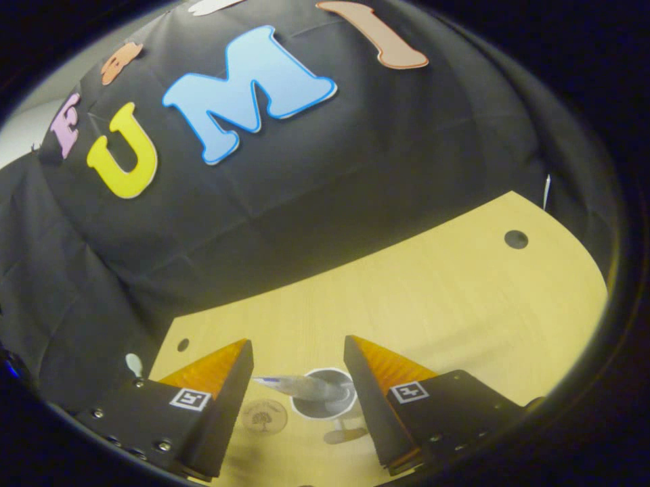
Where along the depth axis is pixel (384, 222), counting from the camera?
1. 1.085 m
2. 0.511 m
2
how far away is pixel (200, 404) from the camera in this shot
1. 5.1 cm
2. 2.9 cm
1
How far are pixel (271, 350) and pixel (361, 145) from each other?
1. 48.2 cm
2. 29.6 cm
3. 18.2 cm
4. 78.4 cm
1
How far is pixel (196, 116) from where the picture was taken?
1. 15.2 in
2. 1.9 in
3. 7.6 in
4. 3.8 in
1
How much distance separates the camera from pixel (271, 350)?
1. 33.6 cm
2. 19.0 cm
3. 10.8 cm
1
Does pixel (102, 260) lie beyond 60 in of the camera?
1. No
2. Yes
1
